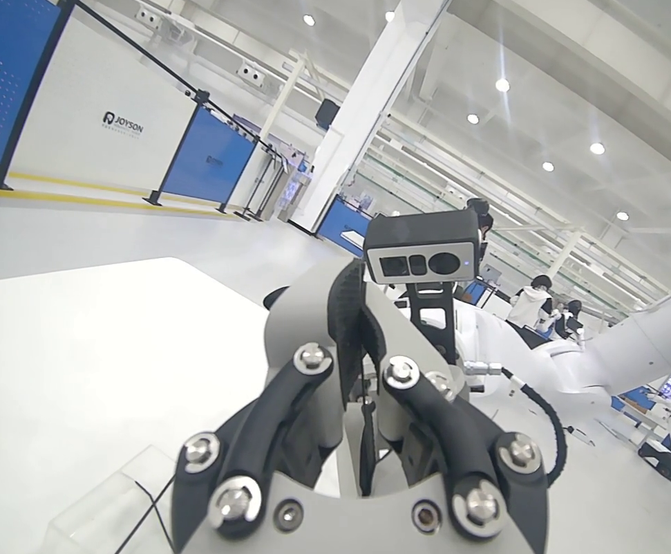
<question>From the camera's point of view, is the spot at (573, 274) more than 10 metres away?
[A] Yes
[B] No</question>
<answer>B</answer>
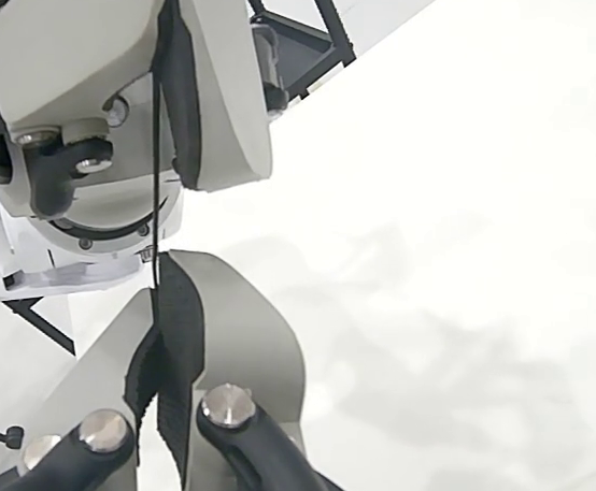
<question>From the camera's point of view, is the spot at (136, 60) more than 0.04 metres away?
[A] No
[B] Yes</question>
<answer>B</answer>
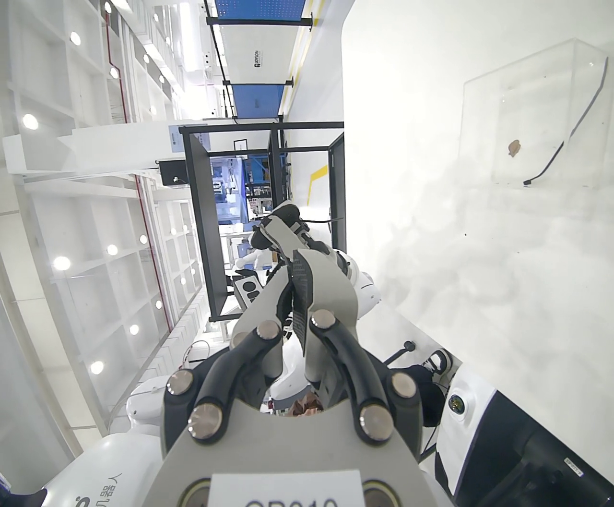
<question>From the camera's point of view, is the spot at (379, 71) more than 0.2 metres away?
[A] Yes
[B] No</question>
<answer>A</answer>
